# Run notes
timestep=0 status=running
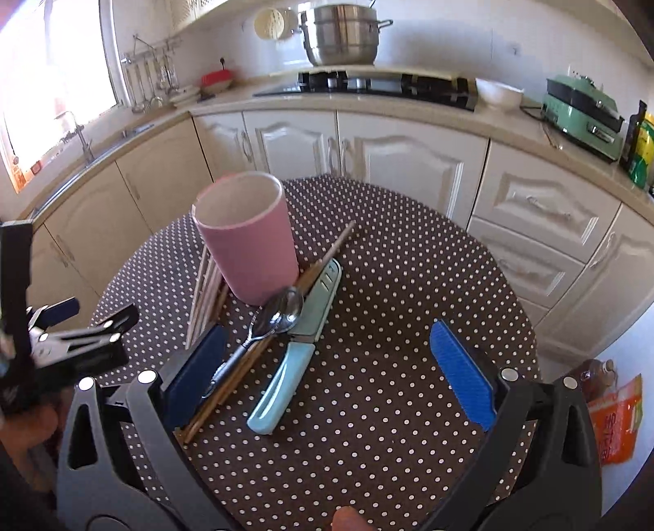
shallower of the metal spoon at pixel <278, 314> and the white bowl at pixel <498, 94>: The metal spoon.
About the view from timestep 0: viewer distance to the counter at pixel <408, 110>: 50.7cm.
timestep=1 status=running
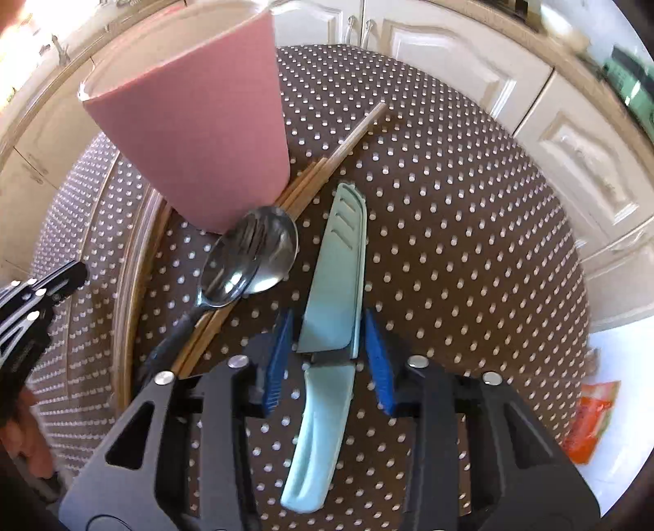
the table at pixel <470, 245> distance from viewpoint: 14.4cm.
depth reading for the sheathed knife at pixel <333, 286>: 13.2cm.
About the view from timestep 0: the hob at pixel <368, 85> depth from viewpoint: 62.7cm.
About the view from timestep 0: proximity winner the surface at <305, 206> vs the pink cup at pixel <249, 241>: The pink cup at pixel <249, 241>.
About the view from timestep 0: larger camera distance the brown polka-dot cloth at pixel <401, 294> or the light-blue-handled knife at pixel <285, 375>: The brown polka-dot cloth.
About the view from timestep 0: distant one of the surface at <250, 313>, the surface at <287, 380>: The surface at <250, 313>.
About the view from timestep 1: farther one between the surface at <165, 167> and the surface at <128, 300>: The surface at <128, 300>.
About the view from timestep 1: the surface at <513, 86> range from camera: 30.5cm.
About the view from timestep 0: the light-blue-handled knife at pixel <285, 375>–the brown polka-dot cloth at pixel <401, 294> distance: 13.7cm.
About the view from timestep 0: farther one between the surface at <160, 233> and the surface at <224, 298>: The surface at <160, 233>.
